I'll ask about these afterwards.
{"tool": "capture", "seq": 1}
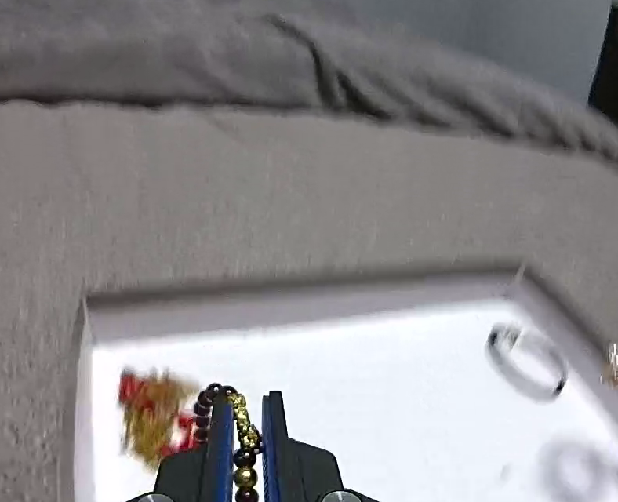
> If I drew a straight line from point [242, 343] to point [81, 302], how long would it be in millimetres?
90 millimeters
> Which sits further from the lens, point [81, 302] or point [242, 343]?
point [242, 343]
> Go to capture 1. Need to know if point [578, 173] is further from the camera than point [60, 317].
yep
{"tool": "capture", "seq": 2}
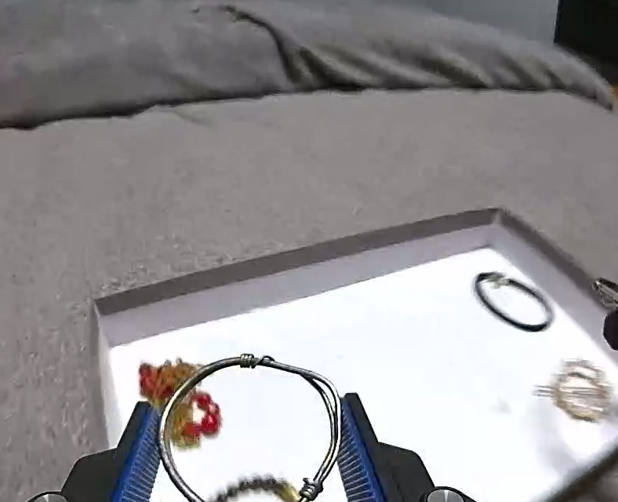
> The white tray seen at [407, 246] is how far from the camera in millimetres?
324 millimeters
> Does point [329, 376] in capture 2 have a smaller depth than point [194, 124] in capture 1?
yep
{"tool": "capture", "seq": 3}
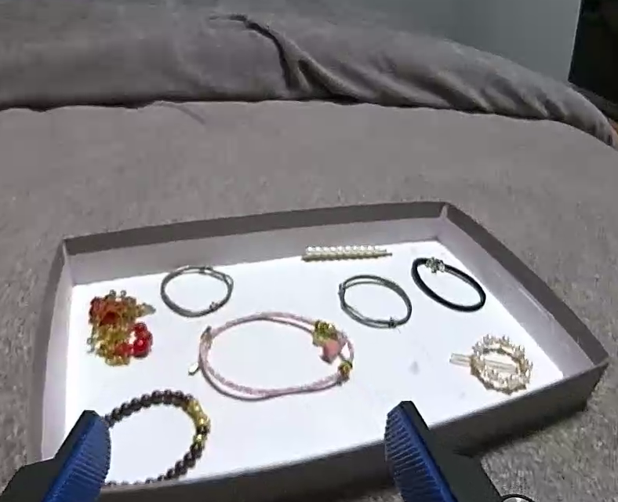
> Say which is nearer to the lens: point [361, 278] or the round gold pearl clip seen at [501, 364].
the round gold pearl clip seen at [501, 364]
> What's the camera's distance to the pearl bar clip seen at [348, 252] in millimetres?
354 millimeters
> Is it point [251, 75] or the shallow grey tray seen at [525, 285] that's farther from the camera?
point [251, 75]
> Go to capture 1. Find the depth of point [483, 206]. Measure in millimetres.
495 millimeters
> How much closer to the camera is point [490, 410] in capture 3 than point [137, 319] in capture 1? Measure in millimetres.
46 millimeters
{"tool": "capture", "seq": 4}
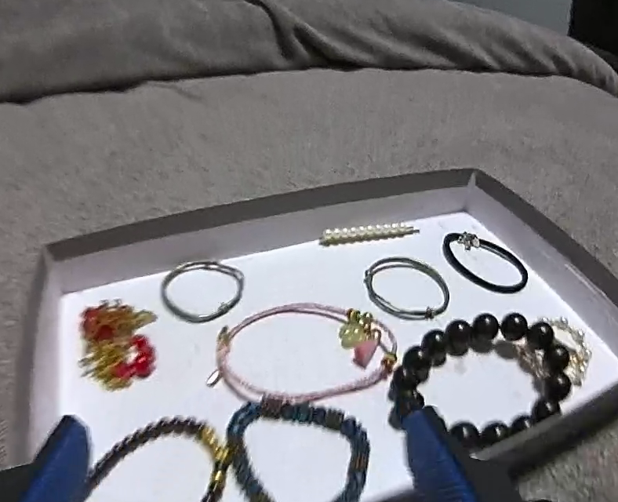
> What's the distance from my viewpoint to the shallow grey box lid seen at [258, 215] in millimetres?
287 millimeters
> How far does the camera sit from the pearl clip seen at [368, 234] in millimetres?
309 millimeters
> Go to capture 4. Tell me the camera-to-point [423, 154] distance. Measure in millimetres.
435 millimeters
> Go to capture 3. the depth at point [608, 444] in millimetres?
219 millimeters
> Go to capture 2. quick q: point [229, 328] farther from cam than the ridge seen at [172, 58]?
nope
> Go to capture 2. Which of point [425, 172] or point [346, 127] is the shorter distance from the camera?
point [425, 172]
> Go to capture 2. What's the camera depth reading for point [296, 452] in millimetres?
213 millimeters
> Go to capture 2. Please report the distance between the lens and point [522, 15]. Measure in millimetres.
1702 millimeters
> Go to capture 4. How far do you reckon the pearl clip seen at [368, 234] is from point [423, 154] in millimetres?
164 millimeters
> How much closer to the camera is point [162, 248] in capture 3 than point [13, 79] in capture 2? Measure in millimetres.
236 millimeters
